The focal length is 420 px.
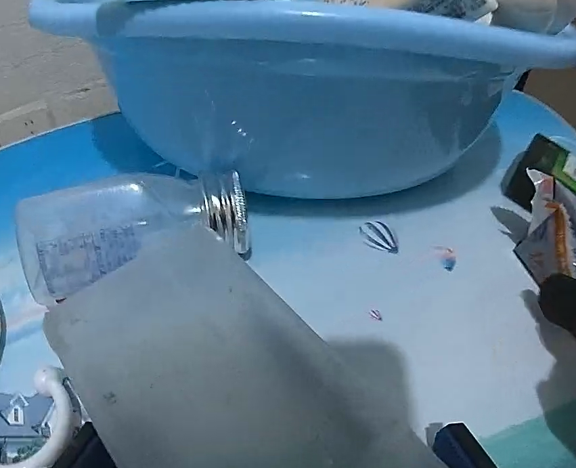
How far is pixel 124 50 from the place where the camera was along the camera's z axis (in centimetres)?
11.5

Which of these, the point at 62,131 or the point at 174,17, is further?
the point at 62,131

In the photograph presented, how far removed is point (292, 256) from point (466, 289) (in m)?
0.070

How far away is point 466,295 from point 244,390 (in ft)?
0.330

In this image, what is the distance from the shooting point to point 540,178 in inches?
6.21

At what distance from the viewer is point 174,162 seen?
170mm

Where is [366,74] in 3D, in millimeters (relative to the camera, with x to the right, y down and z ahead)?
(22, -46, 110)

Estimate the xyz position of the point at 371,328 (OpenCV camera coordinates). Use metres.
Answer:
(0.029, 0.032, 0.138)

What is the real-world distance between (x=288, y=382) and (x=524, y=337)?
102 millimetres

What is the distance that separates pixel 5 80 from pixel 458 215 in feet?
2.408

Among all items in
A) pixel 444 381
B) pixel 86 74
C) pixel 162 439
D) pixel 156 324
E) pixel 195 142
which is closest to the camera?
pixel 162 439

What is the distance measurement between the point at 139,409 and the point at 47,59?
2.325ft

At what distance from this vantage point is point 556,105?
1015 millimetres

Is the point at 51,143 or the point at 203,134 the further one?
the point at 51,143

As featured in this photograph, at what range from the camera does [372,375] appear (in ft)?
0.411

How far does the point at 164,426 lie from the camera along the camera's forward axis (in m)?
0.082

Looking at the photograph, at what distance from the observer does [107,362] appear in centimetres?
9.2

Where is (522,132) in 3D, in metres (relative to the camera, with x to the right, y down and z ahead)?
(0.162, -0.078, 0.253)

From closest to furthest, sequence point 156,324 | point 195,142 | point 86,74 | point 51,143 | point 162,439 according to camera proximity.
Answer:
point 162,439 → point 156,324 → point 195,142 → point 51,143 → point 86,74

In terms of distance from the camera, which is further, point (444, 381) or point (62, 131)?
point (62, 131)

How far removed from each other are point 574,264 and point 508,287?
0.105 feet

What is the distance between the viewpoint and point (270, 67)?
0.111m

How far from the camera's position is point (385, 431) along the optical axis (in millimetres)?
85
